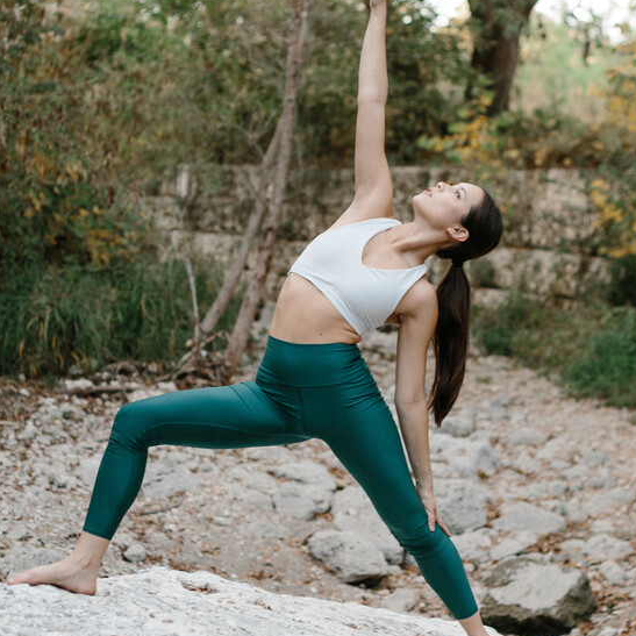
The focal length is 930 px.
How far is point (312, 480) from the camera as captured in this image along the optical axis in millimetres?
5323

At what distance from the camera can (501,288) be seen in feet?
28.7

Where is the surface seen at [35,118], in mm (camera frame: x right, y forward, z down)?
(-1588, 5257, -1126)

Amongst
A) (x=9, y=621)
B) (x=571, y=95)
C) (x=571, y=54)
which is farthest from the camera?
(x=571, y=54)

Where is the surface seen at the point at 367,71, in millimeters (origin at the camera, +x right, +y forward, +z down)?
(148, 2726, -729)

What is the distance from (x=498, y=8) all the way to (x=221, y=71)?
8.57 feet

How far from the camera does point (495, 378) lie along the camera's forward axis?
7.48 m

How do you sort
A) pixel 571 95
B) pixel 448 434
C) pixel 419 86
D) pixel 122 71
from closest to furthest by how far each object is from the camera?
pixel 448 434 < pixel 122 71 < pixel 419 86 < pixel 571 95

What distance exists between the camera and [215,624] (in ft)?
8.50

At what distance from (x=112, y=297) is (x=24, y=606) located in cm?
404

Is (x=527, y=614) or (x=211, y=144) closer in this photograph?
(x=527, y=614)

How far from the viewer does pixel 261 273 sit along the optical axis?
664cm

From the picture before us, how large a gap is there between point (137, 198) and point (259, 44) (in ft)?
6.37

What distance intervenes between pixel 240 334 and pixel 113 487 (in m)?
4.12

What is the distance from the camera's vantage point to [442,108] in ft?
30.6

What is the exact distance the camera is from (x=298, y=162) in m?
9.24

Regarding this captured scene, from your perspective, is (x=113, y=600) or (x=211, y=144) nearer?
(x=113, y=600)

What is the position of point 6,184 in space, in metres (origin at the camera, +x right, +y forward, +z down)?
(-1.96, 5.92, -0.85)

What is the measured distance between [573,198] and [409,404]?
6279 mm

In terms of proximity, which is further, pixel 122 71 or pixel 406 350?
pixel 122 71

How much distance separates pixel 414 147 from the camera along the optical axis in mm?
9339

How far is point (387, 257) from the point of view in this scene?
255 centimetres

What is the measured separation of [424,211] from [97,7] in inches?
267
